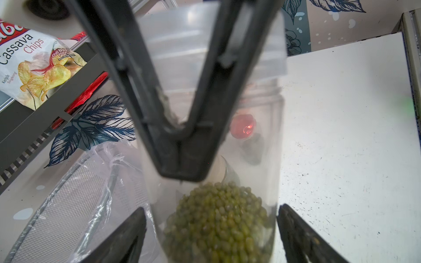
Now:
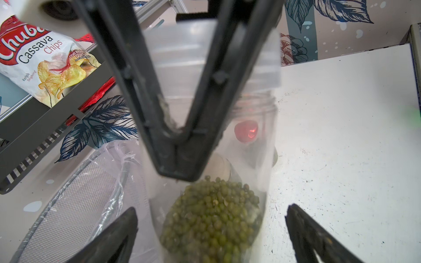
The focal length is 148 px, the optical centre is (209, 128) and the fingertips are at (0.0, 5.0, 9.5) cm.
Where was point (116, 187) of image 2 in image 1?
[104, 193]
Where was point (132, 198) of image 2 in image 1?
[122, 203]
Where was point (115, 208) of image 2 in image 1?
[103, 214]
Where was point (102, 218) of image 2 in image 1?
[89, 226]
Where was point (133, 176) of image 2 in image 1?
[123, 179]
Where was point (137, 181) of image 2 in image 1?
[127, 184]
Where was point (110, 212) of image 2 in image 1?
[98, 219]
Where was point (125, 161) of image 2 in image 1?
[114, 164]
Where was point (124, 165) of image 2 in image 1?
[112, 168]
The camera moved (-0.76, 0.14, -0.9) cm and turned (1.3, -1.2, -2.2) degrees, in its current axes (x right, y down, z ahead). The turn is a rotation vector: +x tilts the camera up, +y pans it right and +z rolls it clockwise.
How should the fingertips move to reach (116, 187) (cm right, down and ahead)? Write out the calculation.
Same point in image 1: (104, 193)
Lens distortion: small
Corrected for the turn = (104, 193) rotated by (-1.3, 1.2, 2.2) degrees = (105, 192)
Shift in x = 105 - 116 = -11 px
Pixels from centre = 105 - 209 = -104 px
Depth = (focal length * move right - pixels from centre * move ahead) / shift = (148 * (-0.76) - (-104) * (-0.9)) / (-11) = (-112.48 - 93.6) / (-11) = -206.08 / (-11) = 18.7 cm
Right of the camera ≈ -11.7 cm
Down from the camera ≈ 7.0 cm
Offset = (right, down, depth) - fingertips = (-11.7, 7.0, 18.7) - (0.0, 5.0, 9.5) = (-11.7, 2.0, 9.2) cm
Would closing now pinch that exact spot? no
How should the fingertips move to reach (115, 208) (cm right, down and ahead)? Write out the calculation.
Same point in image 1: (103, 214)
Lens distortion: small
Corrected for the turn = (103, 214) rotated by (-1.3, 1.2, 2.2) degrees = (103, 213)
Shift in x = 103 - 115 = -12 px
Pixels from centre = 103 - 209 = -106 px
Depth = (focal length * move right - pixels from centre * move ahead) / shift = (148 * (-0.76) - (-106) * (-0.9)) / (-12) = (-112.48 - 95.4) / (-12) = -207.88 / (-12) = 17.3 cm
Right of the camera ≈ -11.1 cm
Down from the camera ≈ 8.8 cm
Offset = (right, down, depth) - fingertips = (-11.1, 8.8, 17.3) - (0.0, 5.0, 9.5) = (-11.1, 3.8, 7.8) cm
Would closing now pinch that exact spot? no
